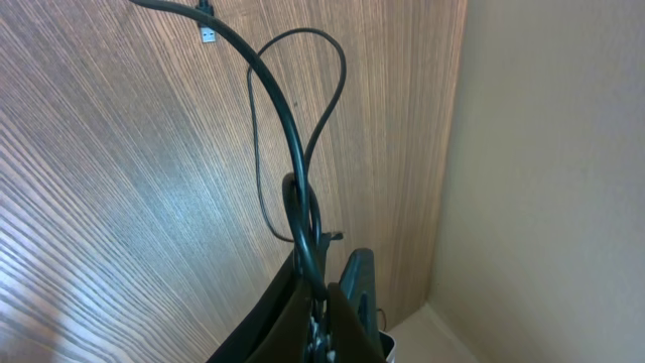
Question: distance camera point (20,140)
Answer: 26.5 cm

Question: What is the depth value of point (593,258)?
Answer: 45.0 cm

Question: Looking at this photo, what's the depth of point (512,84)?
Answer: 43.5 cm

